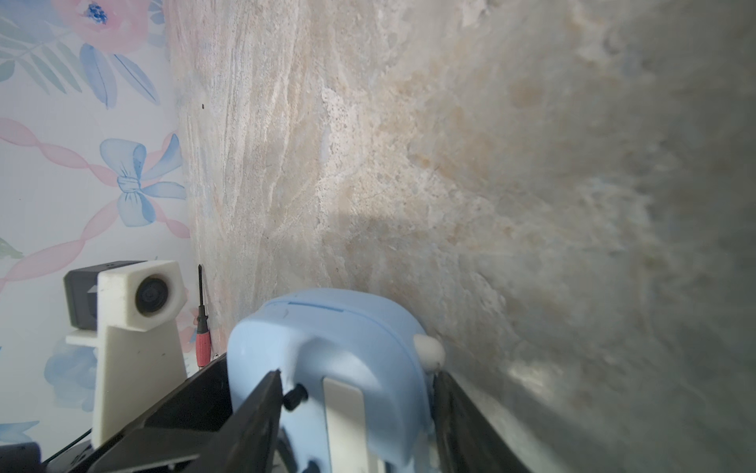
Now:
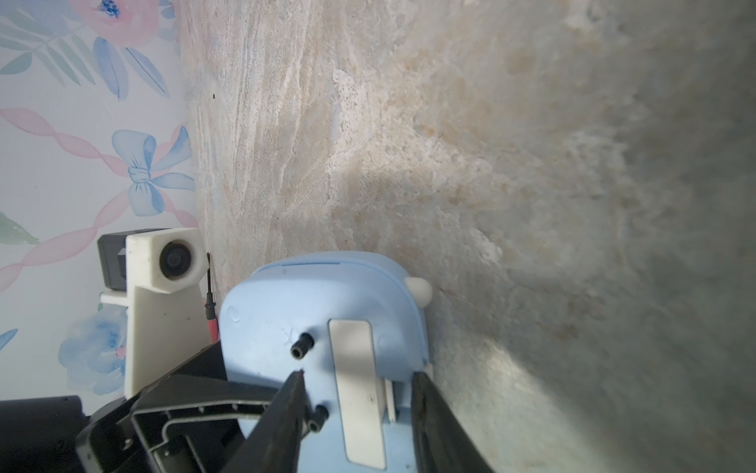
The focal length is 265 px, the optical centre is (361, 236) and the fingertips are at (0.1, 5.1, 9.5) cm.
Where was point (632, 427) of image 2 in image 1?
out of view
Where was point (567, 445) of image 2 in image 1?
out of view
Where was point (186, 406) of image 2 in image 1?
[154, 466]
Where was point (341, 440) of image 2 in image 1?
out of view
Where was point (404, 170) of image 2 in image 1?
[397, 201]
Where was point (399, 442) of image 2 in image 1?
out of view
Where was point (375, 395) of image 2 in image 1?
[367, 469]
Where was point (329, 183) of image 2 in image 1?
[319, 206]
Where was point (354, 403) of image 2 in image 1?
[346, 467]
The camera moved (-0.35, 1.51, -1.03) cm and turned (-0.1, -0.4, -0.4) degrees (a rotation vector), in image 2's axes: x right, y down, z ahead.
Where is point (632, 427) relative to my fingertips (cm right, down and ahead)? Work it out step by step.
Same point in image 1: out of view, so can't triangulate
Depth ≈ 7.7 cm
Right of the camera ≈ 7.9 cm
Down from the camera ≈ 5.2 cm
Offset = (right, down, depth) − fingertips = (7.9, 5.2, 7.7) − (0.1, 5.1, 9.5) = (7.8, 0.1, -1.8) cm
Between the fingers? no
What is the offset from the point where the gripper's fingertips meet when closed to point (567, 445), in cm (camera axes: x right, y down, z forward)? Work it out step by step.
Same point in image 1: out of view, so can't triangulate
Depth ≈ 8.9 cm
Right of the camera ≈ 7.0 cm
Down from the camera ≈ 6.6 cm
Offset = (right, down, depth) − fingertips = (7.0, 6.6, 8.9) − (0.1, 5.1, 9.5) = (6.9, 1.5, -0.6) cm
Between the fingers? no
